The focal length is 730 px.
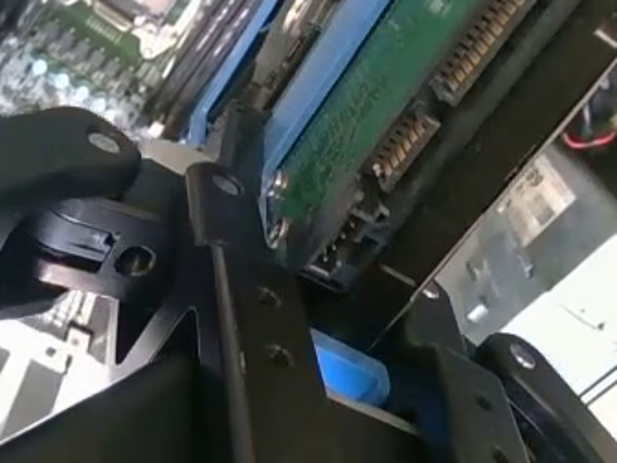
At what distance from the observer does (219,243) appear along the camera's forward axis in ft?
0.325

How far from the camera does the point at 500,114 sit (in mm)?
102

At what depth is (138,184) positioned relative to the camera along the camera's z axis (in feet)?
0.367

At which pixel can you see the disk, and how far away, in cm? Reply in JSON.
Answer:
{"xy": [421, 74], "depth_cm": 10.5}

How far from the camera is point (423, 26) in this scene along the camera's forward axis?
0.109m

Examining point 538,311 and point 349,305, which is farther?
point 538,311

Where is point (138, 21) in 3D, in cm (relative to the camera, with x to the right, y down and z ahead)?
(-10.2, -12.6, 42.7)

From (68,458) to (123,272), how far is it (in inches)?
1.72

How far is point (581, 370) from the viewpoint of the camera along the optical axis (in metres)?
0.391

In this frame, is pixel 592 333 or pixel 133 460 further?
pixel 592 333

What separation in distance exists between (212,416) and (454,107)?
2.15 inches

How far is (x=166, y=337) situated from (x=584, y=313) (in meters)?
0.315

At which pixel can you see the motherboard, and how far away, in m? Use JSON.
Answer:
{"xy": [37, 2], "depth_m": 0.418}

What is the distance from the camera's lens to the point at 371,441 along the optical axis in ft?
0.303

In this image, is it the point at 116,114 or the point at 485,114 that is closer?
the point at 485,114

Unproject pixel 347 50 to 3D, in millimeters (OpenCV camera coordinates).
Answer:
(7, -31, 124)

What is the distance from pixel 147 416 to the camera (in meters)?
0.078

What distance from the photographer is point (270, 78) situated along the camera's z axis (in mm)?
161

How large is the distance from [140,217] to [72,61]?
14.47 inches
